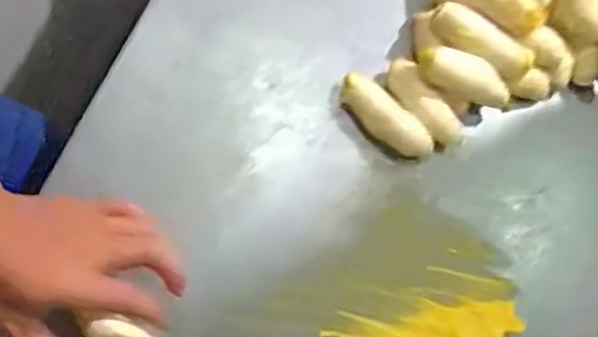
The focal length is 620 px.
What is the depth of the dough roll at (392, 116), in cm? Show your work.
Edges: (343, 78), (429, 154)
Actual size: about 10.1 cm
Apparent size = sqrt((429 - 343)^2 + (154 - 78)^2) = 115 px
Depth = focal length * actual size / apparent size = 620 * 10.1 / 115 = 54.5 cm
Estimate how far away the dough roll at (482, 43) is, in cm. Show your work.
Edges: (433, 12), (528, 69)
Actual size: about 9.5 cm
Apparent size = sqrt((528 - 433)^2 + (69 - 12)^2) = 111 px
Depth = focal length * actual size / apparent size = 620 * 9.5 / 111 = 53.1 cm
